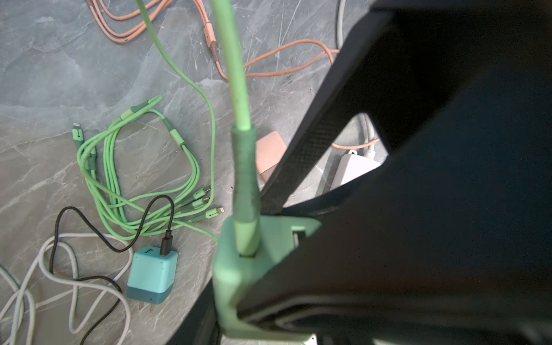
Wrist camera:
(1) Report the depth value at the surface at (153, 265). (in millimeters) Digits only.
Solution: 203
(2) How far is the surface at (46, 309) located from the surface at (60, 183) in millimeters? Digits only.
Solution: 140
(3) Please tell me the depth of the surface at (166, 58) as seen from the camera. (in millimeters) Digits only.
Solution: 246
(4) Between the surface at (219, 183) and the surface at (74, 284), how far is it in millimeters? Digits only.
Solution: 189
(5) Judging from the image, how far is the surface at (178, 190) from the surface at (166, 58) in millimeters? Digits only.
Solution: 158
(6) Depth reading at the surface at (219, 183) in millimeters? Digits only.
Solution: 235
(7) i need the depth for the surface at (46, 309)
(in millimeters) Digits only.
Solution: 229
